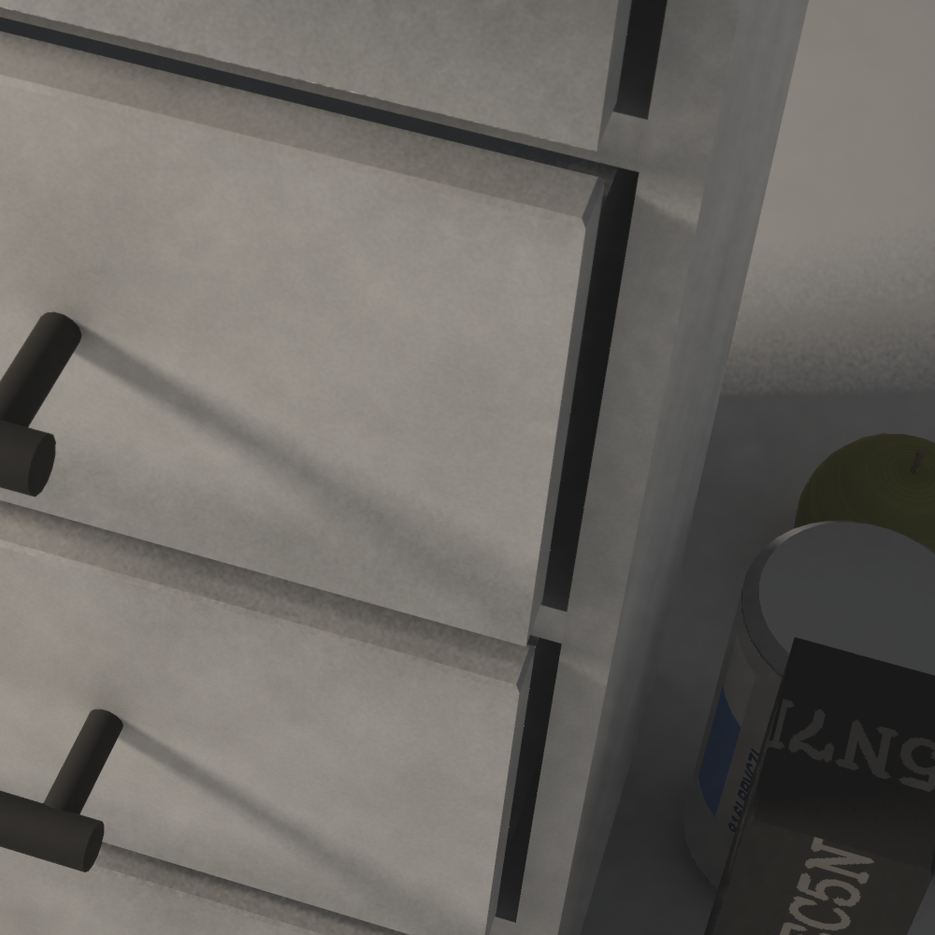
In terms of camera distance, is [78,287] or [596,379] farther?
[596,379]

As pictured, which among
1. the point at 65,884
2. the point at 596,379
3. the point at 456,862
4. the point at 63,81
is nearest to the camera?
the point at 63,81

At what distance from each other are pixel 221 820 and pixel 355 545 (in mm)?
115

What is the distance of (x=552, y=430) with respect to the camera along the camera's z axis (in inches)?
13.65

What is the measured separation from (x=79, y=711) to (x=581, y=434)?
0.131 meters

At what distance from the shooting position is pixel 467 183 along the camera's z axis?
0.316 m

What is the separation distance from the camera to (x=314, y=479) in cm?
37.4

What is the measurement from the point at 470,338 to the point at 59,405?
87mm

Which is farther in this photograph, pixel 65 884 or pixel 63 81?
pixel 65 884

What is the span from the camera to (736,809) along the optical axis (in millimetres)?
611

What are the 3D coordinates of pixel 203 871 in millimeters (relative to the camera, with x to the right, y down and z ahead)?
(-62, 95, 492)

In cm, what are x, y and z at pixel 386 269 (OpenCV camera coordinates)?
(-1.3, -3.1, 33.1)

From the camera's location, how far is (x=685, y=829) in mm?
655

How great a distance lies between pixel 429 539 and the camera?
1.237 feet

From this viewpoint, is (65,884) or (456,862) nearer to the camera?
(456,862)

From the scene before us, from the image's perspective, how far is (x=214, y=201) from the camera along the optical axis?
1.086 ft

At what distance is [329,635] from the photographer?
1.341 feet

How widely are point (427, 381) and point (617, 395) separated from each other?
0.033 metres

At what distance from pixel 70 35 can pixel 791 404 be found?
0.370 m

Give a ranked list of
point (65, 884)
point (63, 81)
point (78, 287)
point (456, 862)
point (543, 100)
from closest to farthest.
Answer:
1. point (543, 100)
2. point (63, 81)
3. point (78, 287)
4. point (456, 862)
5. point (65, 884)

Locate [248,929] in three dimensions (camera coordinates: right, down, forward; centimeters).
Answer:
(-5.3, 11.2, 50.6)

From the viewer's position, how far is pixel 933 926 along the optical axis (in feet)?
2.119

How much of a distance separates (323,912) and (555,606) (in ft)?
0.459
